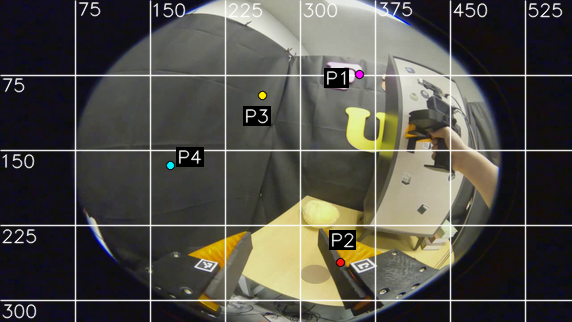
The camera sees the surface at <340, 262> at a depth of 78 millimeters.
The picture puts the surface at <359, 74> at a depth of 767 millimeters.
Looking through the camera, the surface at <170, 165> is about 567 millimeters away.
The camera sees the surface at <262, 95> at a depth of 924 millimeters.
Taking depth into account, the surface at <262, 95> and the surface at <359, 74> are 781 millimeters apart.
